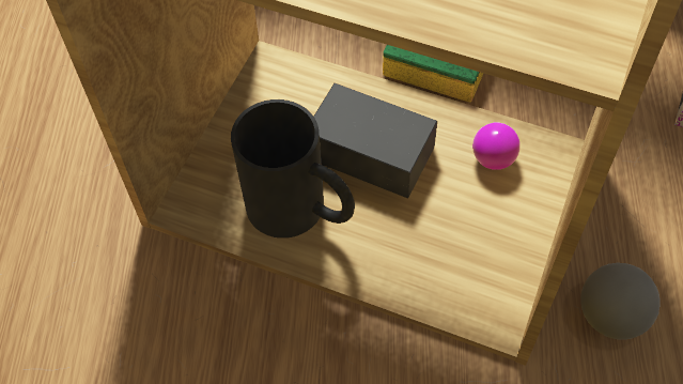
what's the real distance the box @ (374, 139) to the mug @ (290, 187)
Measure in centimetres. They're about 10.0 centimetres apart.
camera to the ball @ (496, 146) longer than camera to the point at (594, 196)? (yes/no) yes
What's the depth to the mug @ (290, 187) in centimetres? Close to 66.0 centimetres.
